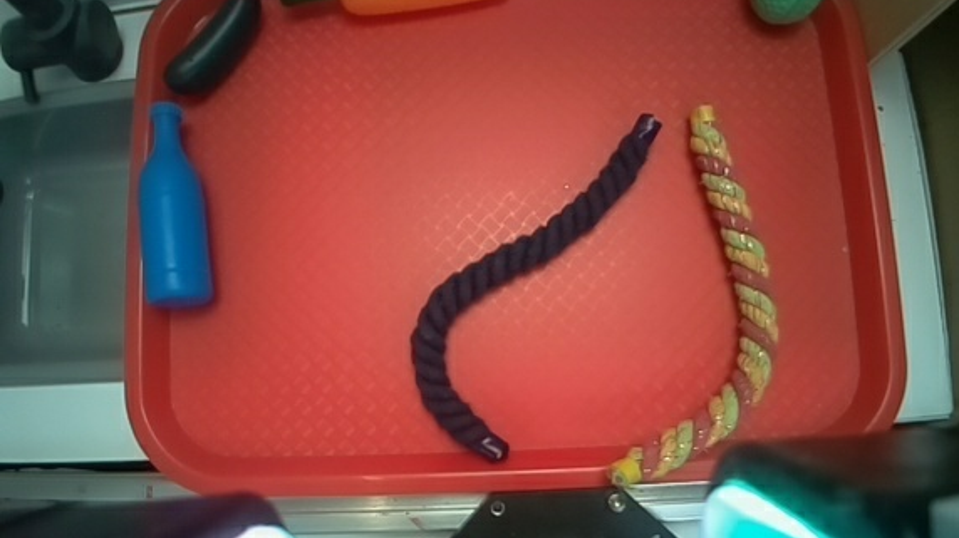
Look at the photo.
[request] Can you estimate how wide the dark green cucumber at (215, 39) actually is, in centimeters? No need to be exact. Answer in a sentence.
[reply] The breadth of the dark green cucumber at (215, 39) is about 3 cm.
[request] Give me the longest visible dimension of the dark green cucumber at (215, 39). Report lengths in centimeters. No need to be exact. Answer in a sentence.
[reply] At its longest, the dark green cucumber at (215, 39) measures roughly 7 cm.
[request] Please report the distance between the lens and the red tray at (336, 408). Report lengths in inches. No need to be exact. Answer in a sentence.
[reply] From where the picture was taken, the red tray at (336, 408) is about 11 in away.
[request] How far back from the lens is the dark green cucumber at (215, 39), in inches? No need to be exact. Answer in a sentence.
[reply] Along the camera's viewing axis, the dark green cucumber at (215, 39) is 11 in out.
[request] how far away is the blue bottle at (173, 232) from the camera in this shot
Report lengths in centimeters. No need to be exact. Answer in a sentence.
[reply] The blue bottle at (173, 232) is at a depth of 27 cm.
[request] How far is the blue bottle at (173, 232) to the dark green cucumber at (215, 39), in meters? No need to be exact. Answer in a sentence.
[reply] Measured point to point, the blue bottle at (173, 232) and the dark green cucumber at (215, 39) are 0.11 m apart.
